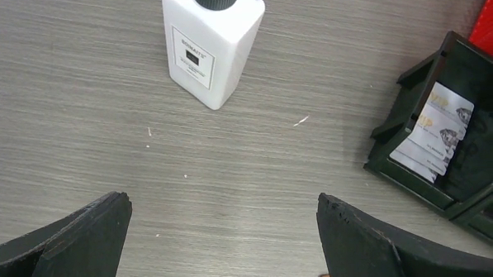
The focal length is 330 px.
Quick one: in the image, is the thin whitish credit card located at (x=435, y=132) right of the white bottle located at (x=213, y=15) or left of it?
right

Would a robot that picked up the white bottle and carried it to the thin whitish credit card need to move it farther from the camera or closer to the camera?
farther

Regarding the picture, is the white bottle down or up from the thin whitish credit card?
up

